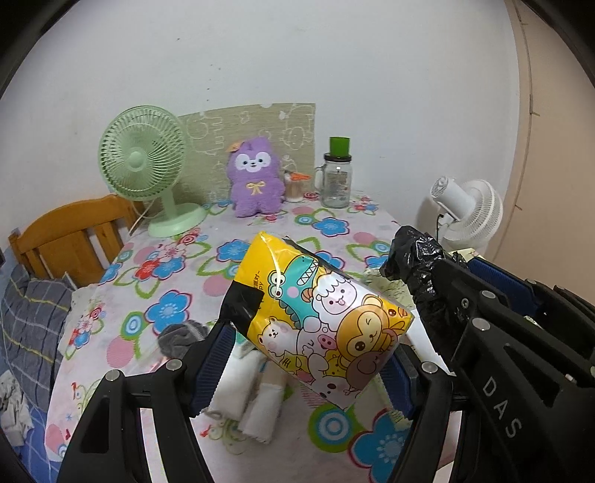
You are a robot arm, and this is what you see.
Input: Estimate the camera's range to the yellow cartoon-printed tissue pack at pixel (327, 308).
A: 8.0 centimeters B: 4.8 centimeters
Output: A
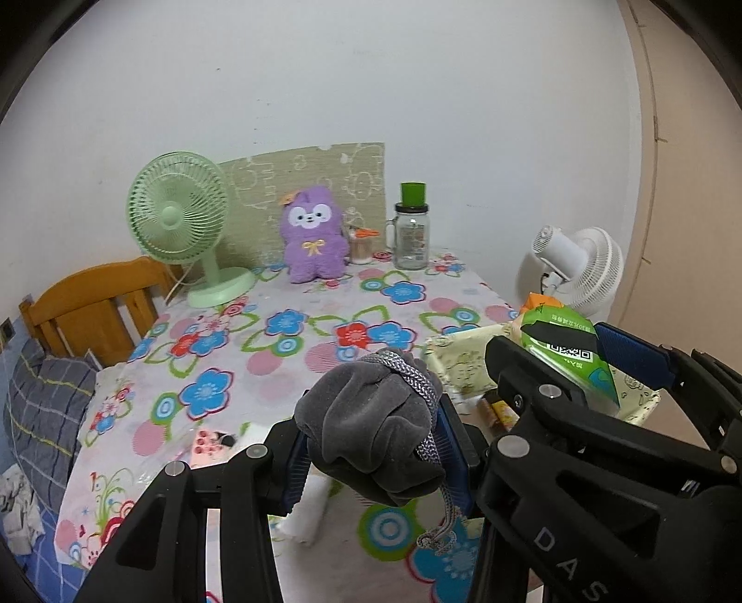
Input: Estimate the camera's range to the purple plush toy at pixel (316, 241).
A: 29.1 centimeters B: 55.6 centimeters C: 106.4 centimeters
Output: B
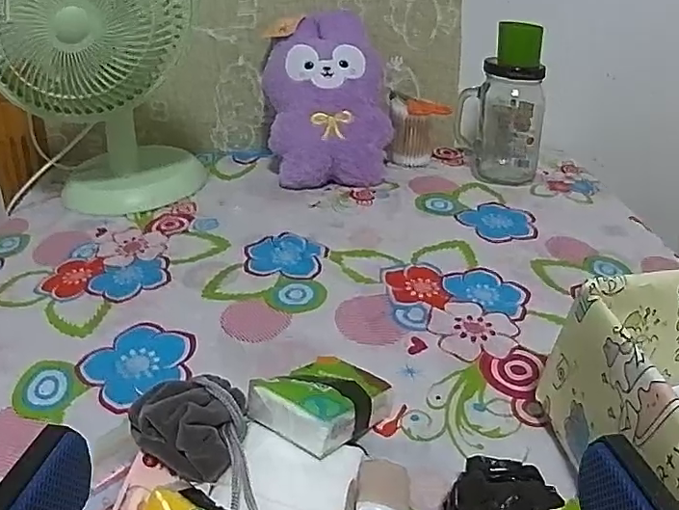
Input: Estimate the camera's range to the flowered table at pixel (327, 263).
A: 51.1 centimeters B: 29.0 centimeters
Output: A
